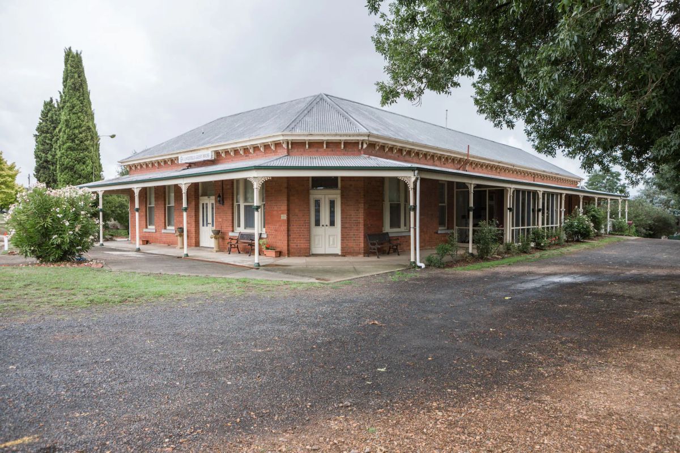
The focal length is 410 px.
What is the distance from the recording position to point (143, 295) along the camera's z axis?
8.32 meters

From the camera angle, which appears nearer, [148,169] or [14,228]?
[14,228]

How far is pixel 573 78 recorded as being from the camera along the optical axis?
761cm

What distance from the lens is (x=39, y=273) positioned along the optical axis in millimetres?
10688

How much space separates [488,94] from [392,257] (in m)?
6.36

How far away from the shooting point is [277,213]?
15227 millimetres

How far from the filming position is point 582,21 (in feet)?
19.4

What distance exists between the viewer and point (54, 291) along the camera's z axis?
27.9 feet

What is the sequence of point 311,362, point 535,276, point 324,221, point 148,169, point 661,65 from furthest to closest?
1. point 148,169
2. point 324,221
3. point 535,276
4. point 661,65
5. point 311,362

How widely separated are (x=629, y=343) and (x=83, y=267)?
13419 millimetres

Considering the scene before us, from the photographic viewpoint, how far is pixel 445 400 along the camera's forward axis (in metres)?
3.73

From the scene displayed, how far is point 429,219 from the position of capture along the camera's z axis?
59.9 ft

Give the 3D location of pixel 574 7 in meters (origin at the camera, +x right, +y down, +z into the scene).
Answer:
(3.19, -2.98, 5.54)

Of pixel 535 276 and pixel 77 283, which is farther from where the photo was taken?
pixel 535 276

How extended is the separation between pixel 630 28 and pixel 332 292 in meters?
7.30

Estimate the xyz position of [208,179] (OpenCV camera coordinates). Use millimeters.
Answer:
(-4700, -1695, 14602)

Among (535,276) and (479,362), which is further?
(535,276)

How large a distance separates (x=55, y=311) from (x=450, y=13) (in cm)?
919

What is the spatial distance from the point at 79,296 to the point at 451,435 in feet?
25.6

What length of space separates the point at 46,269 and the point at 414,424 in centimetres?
1226

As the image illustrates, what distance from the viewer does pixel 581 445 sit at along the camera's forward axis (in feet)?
9.86

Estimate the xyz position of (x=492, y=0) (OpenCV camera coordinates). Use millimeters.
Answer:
(2922, -4331, 7797)

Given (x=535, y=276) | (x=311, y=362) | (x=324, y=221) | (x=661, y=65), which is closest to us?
(x=311, y=362)
